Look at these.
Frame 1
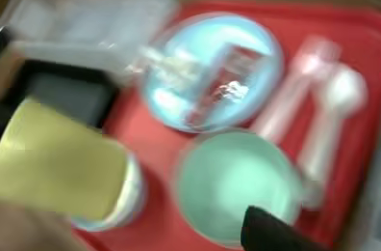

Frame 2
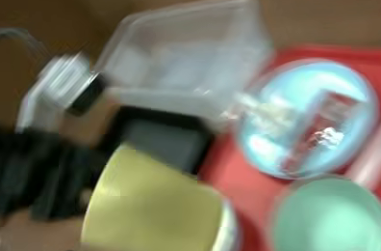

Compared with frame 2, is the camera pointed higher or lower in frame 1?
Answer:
lower
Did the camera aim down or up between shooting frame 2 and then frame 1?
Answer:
down
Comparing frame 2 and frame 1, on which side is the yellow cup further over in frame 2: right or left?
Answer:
right
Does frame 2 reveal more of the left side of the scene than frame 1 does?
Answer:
yes
